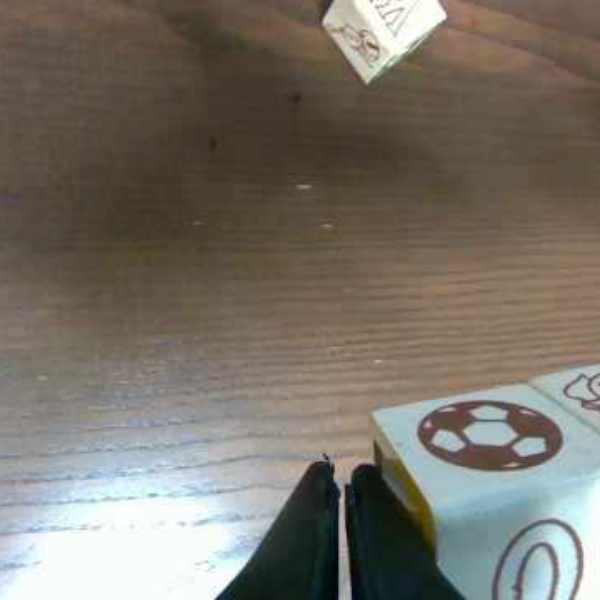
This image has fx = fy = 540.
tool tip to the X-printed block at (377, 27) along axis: 0.147 m.
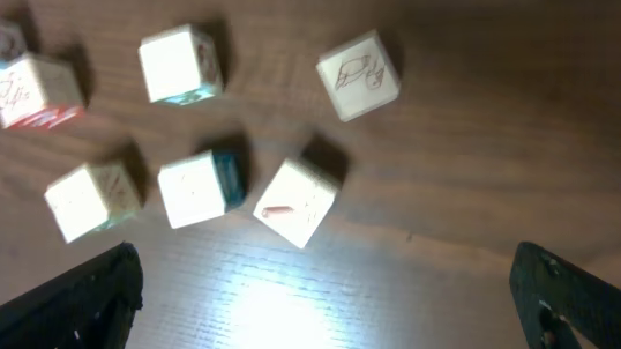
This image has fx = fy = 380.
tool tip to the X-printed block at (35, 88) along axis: 0.120 m.
